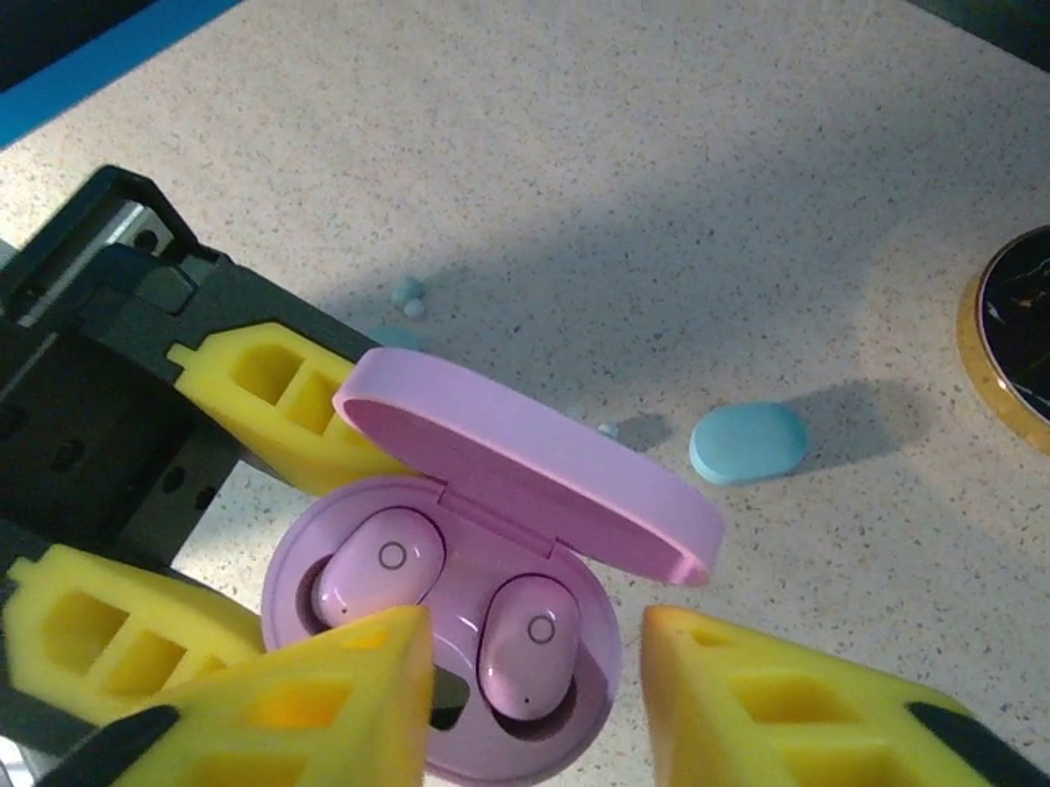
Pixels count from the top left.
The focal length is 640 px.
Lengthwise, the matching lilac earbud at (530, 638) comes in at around twenty-one millimetres.
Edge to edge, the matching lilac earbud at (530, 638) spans fourteen millimetres.
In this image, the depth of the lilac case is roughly one hundred four millimetres.
